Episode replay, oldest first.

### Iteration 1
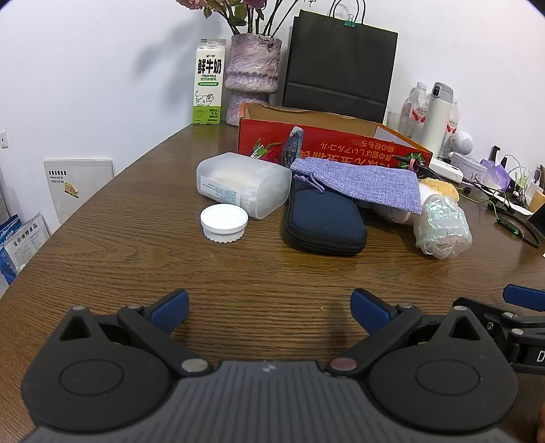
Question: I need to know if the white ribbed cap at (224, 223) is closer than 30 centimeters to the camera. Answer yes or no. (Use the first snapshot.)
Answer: Yes.


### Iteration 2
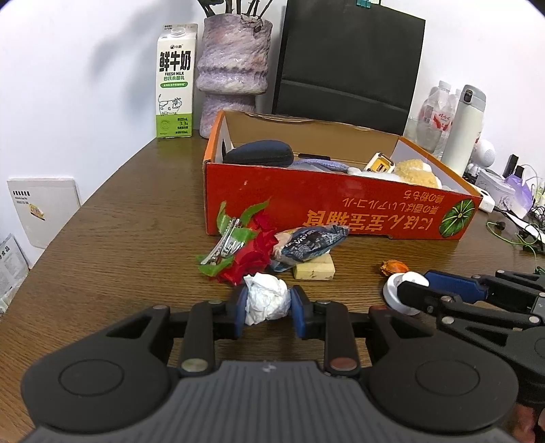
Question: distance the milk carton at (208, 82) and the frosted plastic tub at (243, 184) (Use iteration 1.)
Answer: About 46.4 centimeters.

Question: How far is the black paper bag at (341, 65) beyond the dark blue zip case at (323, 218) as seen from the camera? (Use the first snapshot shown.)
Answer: About 28.9 centimeters.

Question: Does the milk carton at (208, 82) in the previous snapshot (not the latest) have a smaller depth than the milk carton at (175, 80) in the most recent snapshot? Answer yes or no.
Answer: No.

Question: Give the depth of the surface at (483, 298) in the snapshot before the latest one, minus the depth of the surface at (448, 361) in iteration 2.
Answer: 13.0 centimeters.

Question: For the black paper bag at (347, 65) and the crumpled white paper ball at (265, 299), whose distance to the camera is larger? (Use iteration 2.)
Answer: The black paper bag.

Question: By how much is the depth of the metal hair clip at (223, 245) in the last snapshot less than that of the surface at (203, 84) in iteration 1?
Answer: 37.0 centimeters.

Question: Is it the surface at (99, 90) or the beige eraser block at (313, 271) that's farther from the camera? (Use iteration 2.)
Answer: The surface at (99, 90).

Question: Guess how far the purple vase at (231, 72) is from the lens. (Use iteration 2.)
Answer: About 36.2 centimeters.

